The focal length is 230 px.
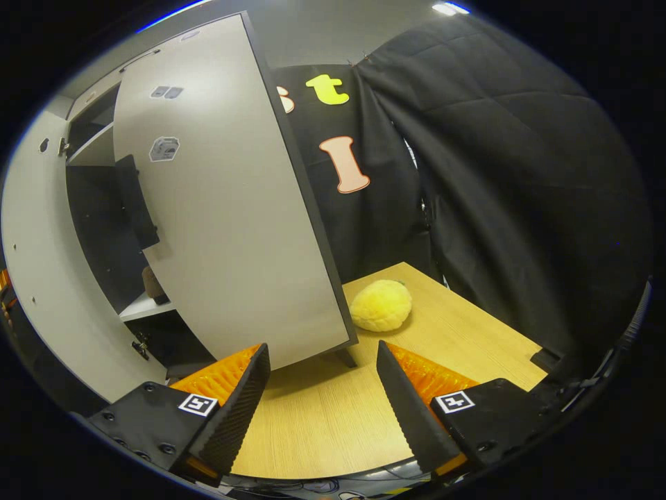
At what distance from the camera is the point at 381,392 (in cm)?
36.4

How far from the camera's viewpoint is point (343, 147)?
0.864m

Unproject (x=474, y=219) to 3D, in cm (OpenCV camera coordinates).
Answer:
(51.5, -12.9, 68.1)

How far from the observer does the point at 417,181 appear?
89.5cm

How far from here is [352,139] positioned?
0.874 m

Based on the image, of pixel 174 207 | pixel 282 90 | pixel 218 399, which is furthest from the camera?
pixel 282 90

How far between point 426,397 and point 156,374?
0.567 meters

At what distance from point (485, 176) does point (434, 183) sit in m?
0.268

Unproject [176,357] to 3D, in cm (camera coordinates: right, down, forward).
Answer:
(-40.5, 32.0, 40.2)

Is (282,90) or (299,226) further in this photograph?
(282,90)

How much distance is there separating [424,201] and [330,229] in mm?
452

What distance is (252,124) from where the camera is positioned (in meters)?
0.248

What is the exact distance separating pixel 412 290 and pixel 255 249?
0.592 metres

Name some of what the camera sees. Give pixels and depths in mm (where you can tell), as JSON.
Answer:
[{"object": "dark handle", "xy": [137, 201]}, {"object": "fuzzy yellow ball-shaped toy", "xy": [381, 305], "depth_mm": 554}]

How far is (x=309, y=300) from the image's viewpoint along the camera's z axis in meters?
0.343

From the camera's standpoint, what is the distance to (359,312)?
588mm

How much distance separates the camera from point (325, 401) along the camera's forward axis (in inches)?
14.60
